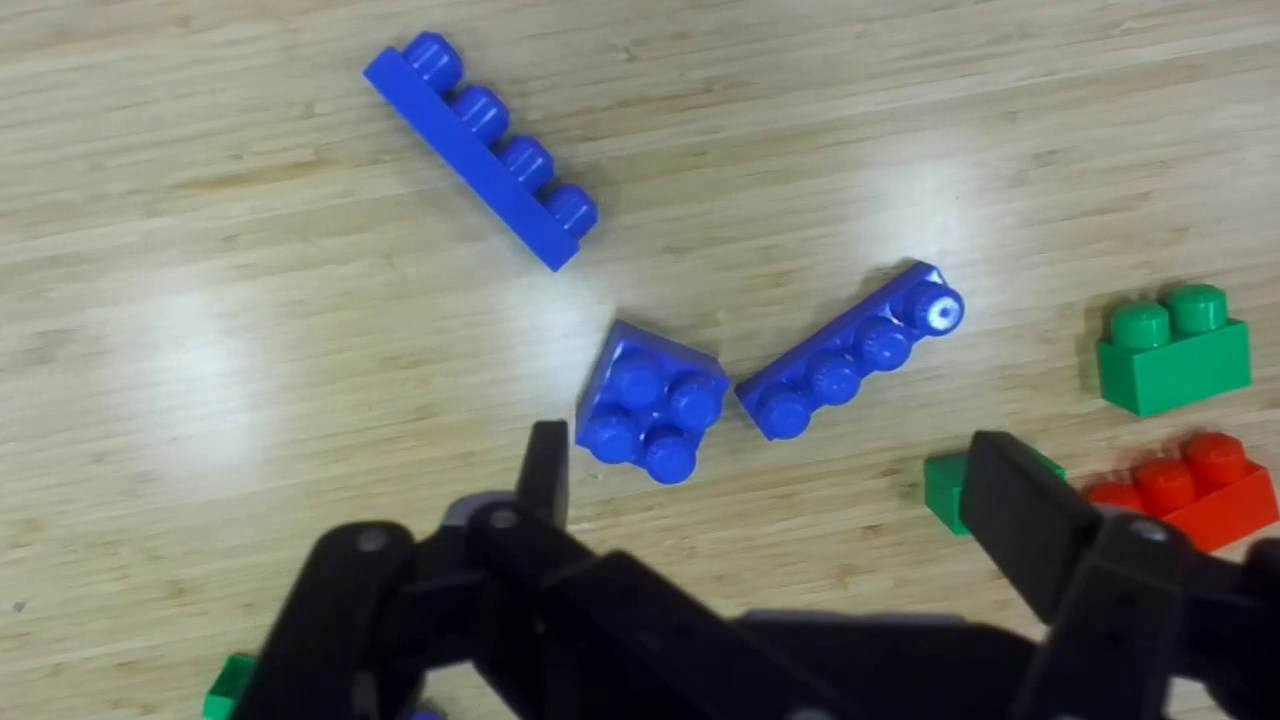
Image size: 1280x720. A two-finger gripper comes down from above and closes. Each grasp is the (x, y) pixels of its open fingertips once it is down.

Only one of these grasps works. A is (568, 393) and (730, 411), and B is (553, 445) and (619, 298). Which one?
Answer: A

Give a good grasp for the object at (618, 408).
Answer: [[577, 376], [720, 426]]

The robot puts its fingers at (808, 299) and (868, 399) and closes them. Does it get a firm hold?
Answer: Yes

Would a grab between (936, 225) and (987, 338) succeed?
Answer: No

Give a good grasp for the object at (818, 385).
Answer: [[819, 312], [866, 383]]

